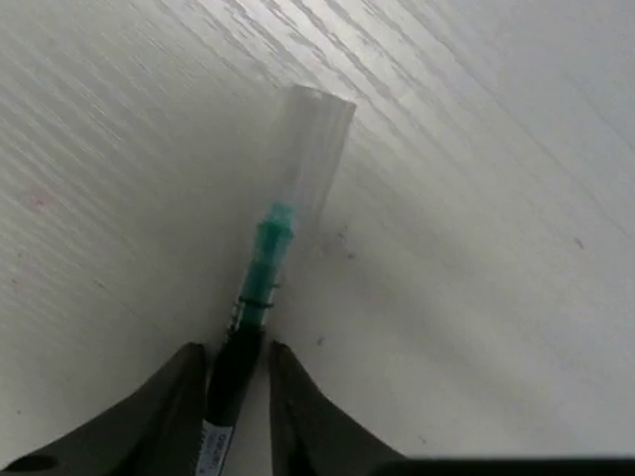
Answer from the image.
Q: Is it pixel (422,393) or pixel (152,9) that's farther from the camera?
A: pixel (152,9)
B: pixel (422,393)
A: B
Q: Between pixel (191,143) and pixel (152,9), what's the distance (mm)?
A: 29 millimeters
Q: Could you estimate how far pixel (449,99) is from the camera?
A: 138 millimeters
B: 227 millimeters
A: A
Q: How long would a straight line from pixel (449,99) to pixel (289,199) be?
A: 42 millimeters
B: 79 millimeters
C: 149 millimeters
A: A
Q: which one closer to camera, pixel (607,387) or pixel (191,143)?
A: pixel (191,143)
B: pixel (607,387)
A: A
Q: If I'm looking through this camera, how far away is pixel (468,251)?
A: 147 millimeters
B: 297 millimeters
A: A
Q: How far is pixel (289,199) from where the picture was taken?
A: 295 millimeters
B: 627 millimeters
C: 139 millimeters
A: C
